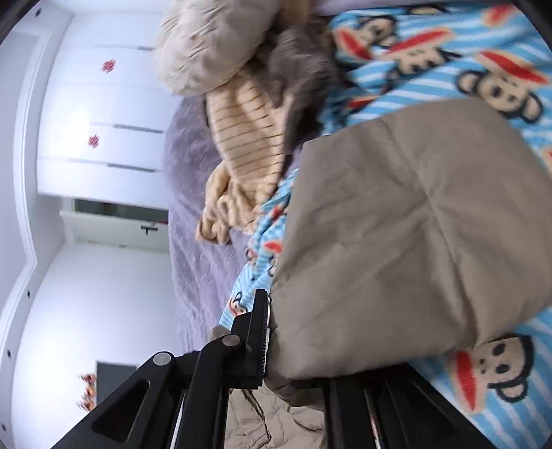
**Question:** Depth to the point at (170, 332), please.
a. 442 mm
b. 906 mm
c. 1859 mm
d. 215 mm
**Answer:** c. 1859 mm

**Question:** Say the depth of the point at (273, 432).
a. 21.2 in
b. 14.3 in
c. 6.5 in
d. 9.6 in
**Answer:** d. 9.6 in

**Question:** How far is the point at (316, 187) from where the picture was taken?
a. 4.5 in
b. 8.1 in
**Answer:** a. 4.5 in

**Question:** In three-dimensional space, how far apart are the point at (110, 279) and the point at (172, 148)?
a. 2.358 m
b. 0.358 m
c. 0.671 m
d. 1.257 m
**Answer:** a. 2.358 m

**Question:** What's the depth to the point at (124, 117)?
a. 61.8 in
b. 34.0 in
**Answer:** a. 61.8 in

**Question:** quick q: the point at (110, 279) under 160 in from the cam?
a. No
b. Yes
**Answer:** b. Yes

